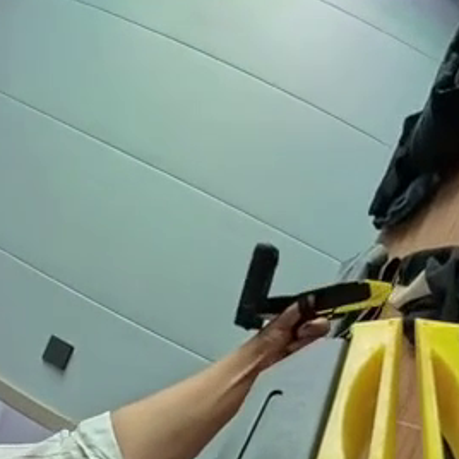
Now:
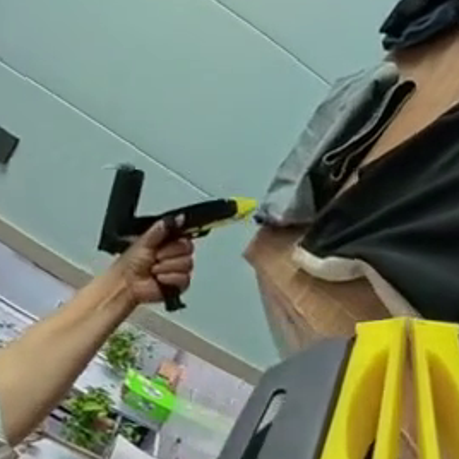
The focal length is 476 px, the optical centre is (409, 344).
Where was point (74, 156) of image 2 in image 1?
[127, 360]
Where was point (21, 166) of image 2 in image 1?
[77, 371]
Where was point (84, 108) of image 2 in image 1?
[132, 315]
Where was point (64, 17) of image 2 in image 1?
[102, 236]
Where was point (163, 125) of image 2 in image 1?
[204, 324]
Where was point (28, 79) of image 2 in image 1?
[78, 293]
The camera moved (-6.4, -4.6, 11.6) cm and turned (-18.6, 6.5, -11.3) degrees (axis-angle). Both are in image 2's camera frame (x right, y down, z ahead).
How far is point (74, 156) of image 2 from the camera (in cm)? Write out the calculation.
Same point in image 1: (127, 360)
Lens distortion: too large to triangulate
Depth: about 146.9 cm
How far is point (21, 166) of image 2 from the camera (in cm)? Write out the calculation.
Same point in image 1: (77, 371)
Lens distortion: too large to triangulate
Depth: about 138.5 cm
